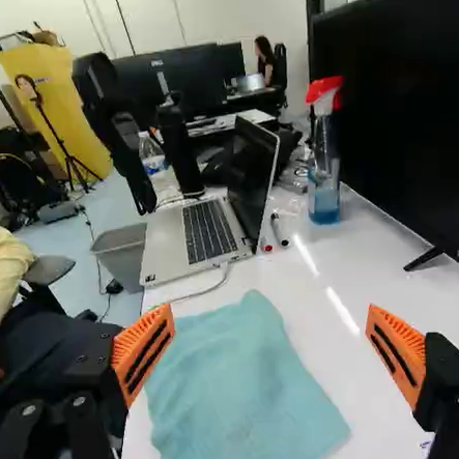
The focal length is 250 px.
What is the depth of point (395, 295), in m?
0.381
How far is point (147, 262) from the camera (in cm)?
51.2
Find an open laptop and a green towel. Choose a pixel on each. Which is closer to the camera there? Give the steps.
Open laptop: at (199, 232), depth ≈ 57.9 cm
Green towel: at (236, 404), depth ≈ 26.3 cm
Comparison: 26.3 < 57.9
Closer to the camera: green towel
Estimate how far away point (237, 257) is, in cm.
49.4
